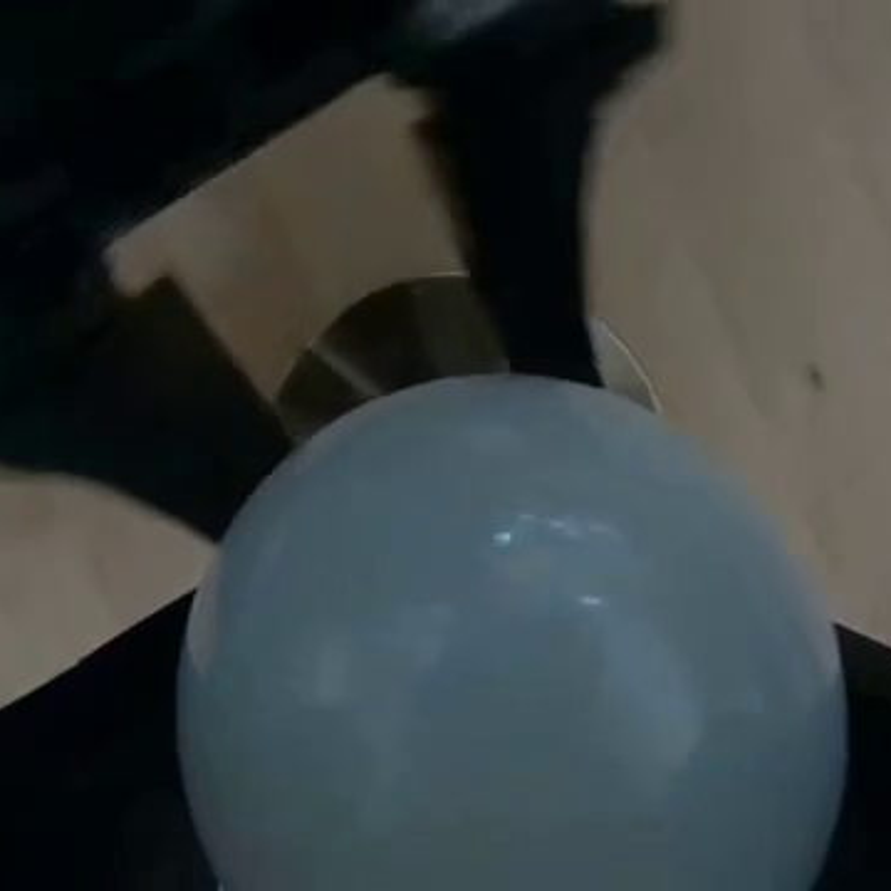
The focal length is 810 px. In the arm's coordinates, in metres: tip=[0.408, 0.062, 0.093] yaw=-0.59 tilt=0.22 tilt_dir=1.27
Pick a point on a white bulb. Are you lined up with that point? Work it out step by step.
White bulb: pixel (508, 704)
Spot straight below the gripper: (475, 587)
Error right in the image ≈ 0.001 m
Error up in the image ≈ 0.007 m, ignoring height (the point only appears below the landing spot because of the viewpoint)
Image right, in the arm's axes = (cos(yaw), sin(yaw)) = (cos(-0.59), sin(-0.59)) = (0.831, -0.556)
Image up, in the arm's axes = (-sin(yaw), cos(yaw)) = (0.556, 0.831)
Move = error right × image right + error up × image up = 0.001 × (0.831, -0.556) + 0.007 × (0.556, 0.831) = (0.005, 0.005) m
Goal = tip + move = (0.408, 0.062) + (0.005, 0.005) = (0.413, 0.067) m
Distance to move = √(0.005² + 0.005²) = 0.007 m
Lined up (within 0.02 m)? 0.007 < 0.02, so yes
